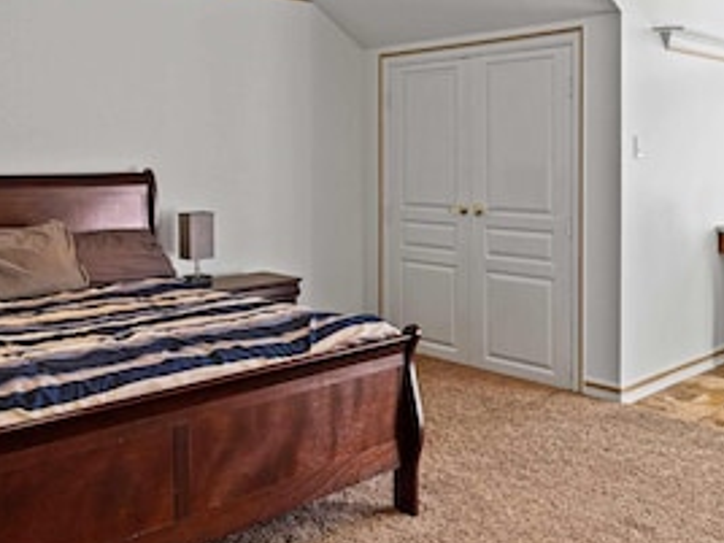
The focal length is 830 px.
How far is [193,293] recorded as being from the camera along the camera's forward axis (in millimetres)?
3830

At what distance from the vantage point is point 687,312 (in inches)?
175

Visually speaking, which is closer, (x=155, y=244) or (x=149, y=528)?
(x=149, y=528)

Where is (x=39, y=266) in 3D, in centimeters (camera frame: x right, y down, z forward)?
(-132, -5, 395)

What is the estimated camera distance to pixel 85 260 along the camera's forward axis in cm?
426

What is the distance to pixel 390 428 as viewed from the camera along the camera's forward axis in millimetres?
3011

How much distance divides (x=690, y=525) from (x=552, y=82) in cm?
240

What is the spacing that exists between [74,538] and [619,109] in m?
2.87

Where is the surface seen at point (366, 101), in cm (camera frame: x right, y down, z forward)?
(4, -114, 552)

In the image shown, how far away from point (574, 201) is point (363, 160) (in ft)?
5.90

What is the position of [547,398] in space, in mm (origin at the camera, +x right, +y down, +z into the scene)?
(954, 646, 4228)

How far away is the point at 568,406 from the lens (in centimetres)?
407

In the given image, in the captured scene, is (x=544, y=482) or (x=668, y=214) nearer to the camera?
(x=544, y=482)

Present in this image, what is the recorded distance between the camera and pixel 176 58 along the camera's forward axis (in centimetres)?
479

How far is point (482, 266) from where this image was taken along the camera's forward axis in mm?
4791

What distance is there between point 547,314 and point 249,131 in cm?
207

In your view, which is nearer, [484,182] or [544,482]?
[544,482]

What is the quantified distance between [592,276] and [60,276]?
2.44 meters

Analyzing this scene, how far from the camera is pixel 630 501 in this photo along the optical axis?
295 centimetres

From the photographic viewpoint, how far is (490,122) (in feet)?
15.1

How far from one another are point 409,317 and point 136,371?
2.95 metres

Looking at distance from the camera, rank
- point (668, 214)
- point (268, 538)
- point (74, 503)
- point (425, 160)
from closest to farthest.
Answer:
point (74, 503)
point (268, 538)
point (668, 214)
point (425, 160)

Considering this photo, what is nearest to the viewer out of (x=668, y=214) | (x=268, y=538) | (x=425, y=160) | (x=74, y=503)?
(x=74, y=503)
